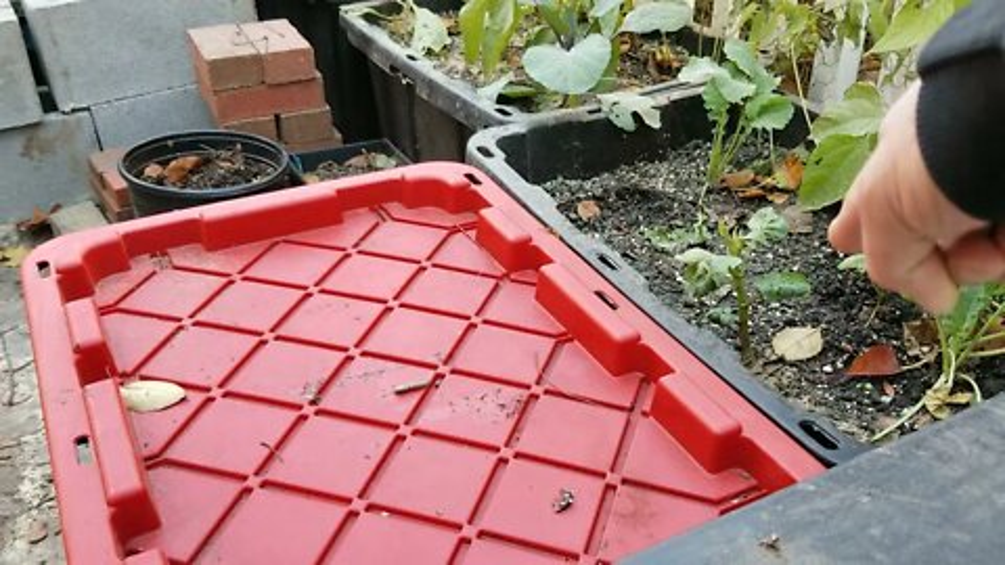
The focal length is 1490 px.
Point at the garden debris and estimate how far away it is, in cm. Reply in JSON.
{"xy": [151, 396], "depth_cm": 159.6}
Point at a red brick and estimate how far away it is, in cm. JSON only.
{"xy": [264, 99], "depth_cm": 243.6}
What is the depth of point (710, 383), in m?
1.565
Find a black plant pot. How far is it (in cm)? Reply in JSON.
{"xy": [197, 147], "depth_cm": 234.5}
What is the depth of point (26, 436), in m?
2.088
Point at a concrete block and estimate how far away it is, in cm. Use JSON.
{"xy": [151, 116], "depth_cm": 256.7}
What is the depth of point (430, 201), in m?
1.893
